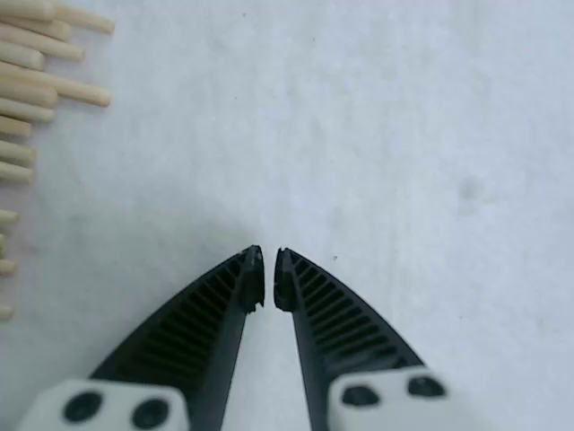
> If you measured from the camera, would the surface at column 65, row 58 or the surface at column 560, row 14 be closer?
the surface at column 65, row 58
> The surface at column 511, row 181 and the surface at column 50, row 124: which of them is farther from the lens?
the surface at column 511, row 181
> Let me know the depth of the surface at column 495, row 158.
about 15.4 cm
